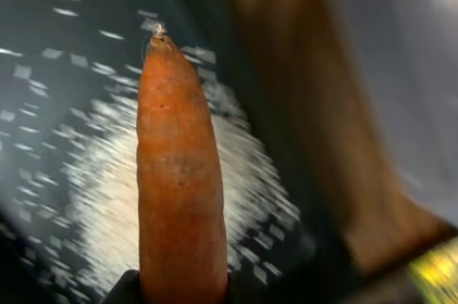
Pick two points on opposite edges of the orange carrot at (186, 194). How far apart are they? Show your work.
True size ≈ 1.9 cm
Edges: (140, 196), (222, 194)
Size in the image = √((222 - 140)² + (196 - 194)²) = 82 px
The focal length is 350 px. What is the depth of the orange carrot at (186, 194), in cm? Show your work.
Distance = focal length · true size / size in the image = 350 · 1.9 / 82 = 8.1 cm
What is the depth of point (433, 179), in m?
0.240
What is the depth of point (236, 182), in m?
0.225
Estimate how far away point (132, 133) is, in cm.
21.0
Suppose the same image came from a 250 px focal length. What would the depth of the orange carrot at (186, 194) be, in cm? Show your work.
Distance = focal length · true size / size in the image = 250 · 1.9 / 82 = 5.8 cm
